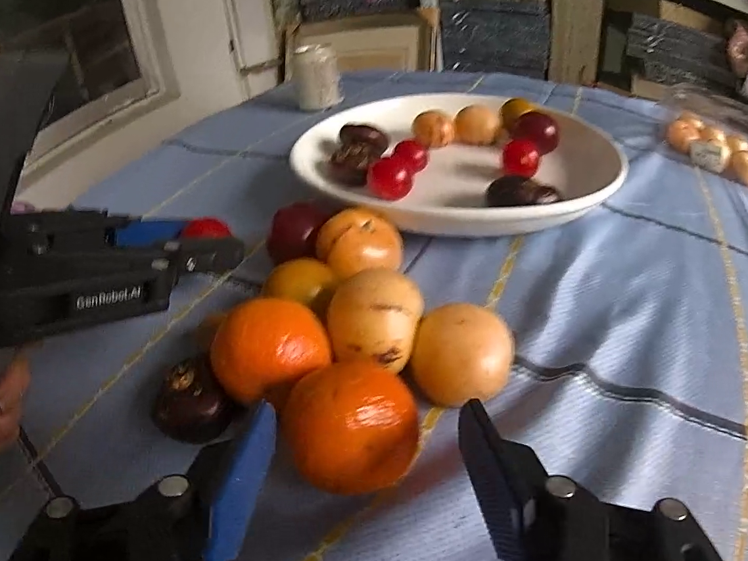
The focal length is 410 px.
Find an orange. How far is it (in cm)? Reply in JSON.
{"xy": [351, 416], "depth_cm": 11.9}
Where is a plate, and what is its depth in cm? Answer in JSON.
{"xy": [585, 167], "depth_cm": 26.8}
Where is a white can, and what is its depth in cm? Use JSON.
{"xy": [318, 78], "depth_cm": 46.4}
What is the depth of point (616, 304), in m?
0.18
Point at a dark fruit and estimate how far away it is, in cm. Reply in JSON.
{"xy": [511, 191], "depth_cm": 21.7}
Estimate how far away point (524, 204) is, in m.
0.21
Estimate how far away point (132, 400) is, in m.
0.18
